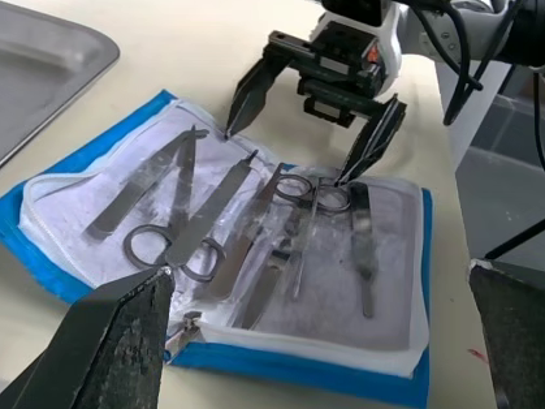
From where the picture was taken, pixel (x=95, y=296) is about 81 mm away.
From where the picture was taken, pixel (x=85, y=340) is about 69 mm away.
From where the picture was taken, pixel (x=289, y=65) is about 358 mm away.
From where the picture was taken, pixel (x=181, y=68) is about 427 mm away.
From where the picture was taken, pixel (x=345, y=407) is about 194 mm away.
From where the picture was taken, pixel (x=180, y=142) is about 302 mm away.
